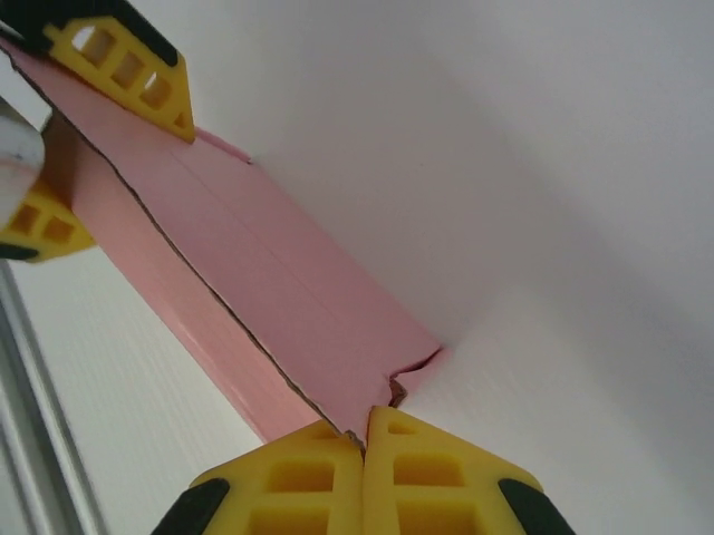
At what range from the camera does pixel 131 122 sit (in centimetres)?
14.4

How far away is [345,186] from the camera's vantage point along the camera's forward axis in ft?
0.741

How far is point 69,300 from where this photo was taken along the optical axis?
0.274m

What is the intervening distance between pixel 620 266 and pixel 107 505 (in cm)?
29.6

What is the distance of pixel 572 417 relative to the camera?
182 mm

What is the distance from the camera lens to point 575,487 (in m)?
0.178

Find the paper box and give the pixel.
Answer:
(269, 300)

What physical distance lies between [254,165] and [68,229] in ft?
0.356

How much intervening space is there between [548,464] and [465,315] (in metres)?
0.070

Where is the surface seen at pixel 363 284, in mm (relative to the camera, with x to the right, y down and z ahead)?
(2, 8, 200)

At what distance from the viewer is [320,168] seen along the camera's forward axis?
231mm

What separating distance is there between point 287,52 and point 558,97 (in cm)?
14.8

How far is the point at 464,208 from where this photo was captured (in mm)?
206

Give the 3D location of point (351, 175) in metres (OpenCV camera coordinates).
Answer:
(-0.004, -0.047, 0.226)

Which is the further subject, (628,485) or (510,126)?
(510,126)

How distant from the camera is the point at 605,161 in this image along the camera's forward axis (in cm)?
19.0

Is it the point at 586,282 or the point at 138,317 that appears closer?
the point at 586,282

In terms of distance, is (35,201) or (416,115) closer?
(35,201)
